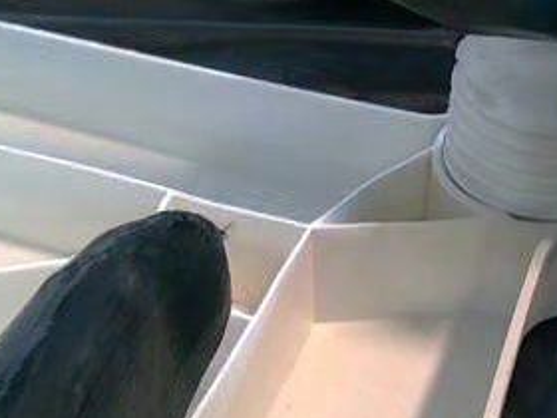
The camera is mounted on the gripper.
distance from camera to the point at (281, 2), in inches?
~13.4 inches.
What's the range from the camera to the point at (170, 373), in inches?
~3.4 inches.
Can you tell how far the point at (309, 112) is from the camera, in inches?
~9.0 inches.
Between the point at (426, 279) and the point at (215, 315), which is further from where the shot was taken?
The point at (426, 279).
